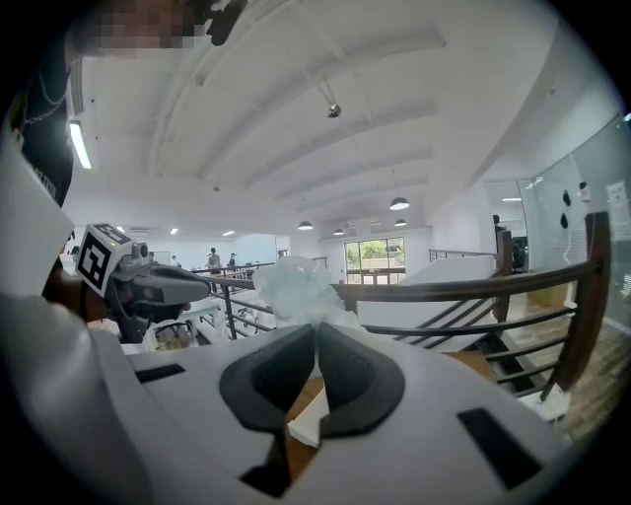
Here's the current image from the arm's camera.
Pixel (x=243, y=180) is at a depth of 4.45 meters.
Pixel (x=211, y=157) is at a depth of 2.86 meters.
Pixel (x=304, y=125) is at a depth of 2.56 meters.
